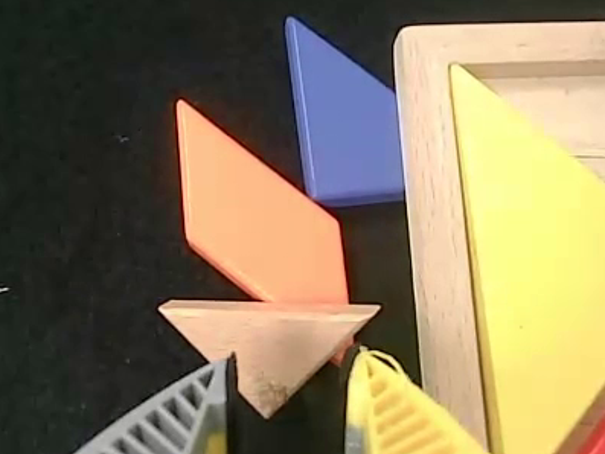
What's the distance from my viewpoint to the spot at (x=142, y=182)? Roughly is fine. Answer: 167 mm
camera to the spot at (x=517, y=171) distance pls
Roughly is fine. Answer: 160 mm
What's the distance to the spot at (x=494, y=421) from the camera position? Roughly is fine. Answer: 146 mm
How far from the camera would you say the spot at (x=500, y=211) is? Roughly is fine. Answer: 158 mm
Give me the range from the camera to the spot at (x=89, y=78). Roughly is fine. Answer: 175 mm
Estimate depth: the spot at (x=159, y=195). Roughly is fine. Answer: 166 mm
What is the distance between the camera and the spot at (x=99, y=191)? Roughly is fine. Answer: 165 mm
